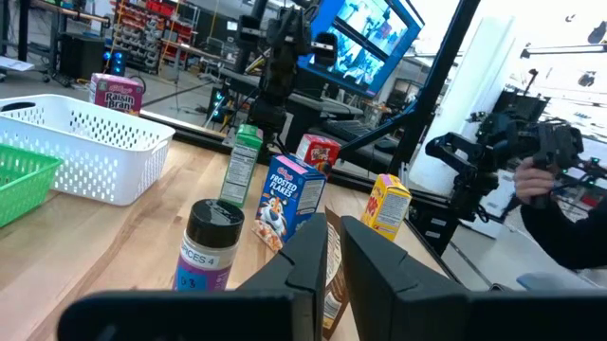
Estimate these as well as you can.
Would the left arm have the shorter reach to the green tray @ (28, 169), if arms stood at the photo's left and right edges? Yes
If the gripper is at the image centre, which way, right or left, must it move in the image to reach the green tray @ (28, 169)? Left
